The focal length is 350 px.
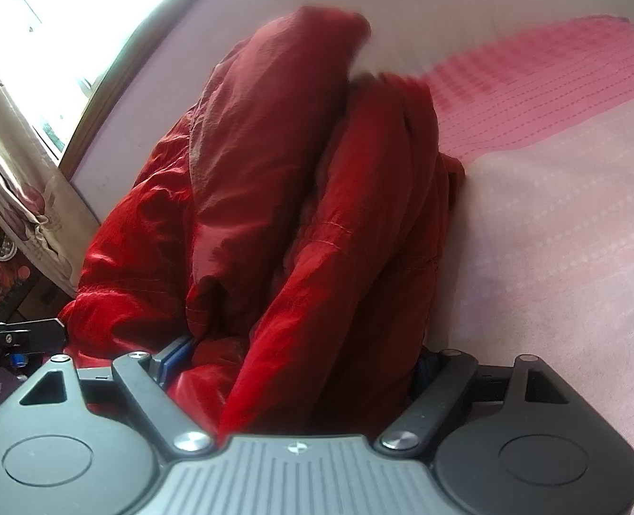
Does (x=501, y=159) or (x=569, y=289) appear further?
(x=501, y=159)

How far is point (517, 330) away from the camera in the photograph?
13.3 cm

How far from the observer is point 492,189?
0.21 meters

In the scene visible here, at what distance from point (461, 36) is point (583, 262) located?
398 millimetres

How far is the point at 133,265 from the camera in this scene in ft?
0.47

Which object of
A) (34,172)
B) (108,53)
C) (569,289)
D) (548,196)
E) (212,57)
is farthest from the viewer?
(34,172)

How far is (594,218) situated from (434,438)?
15.1 centimetres

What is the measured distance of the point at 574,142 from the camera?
0.18 m

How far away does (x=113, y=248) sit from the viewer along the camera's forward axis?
0.14 meters

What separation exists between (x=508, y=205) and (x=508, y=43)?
0.31 metres

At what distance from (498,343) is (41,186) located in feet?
4.30

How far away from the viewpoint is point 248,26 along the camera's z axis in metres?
0.48

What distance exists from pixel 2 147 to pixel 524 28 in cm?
141.3

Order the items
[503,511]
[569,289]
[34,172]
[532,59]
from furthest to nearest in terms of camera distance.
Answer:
1. [34,172]
2. [532,59]
3. [569,289]
4. [503,511]

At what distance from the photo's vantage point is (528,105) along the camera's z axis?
0.792ft

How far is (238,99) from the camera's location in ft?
0.37

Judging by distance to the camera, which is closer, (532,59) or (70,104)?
(532,59)

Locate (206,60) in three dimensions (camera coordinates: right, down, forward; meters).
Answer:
(-0.191, -0.349, 0.549)

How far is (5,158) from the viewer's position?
2.726 ft

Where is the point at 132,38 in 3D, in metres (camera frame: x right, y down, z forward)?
(-0.373, -0.453, 0.569)

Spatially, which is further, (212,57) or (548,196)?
(212,57)

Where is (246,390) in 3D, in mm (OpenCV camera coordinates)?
(-16, 32, 80)

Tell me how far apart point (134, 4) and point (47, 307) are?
111.6 cm
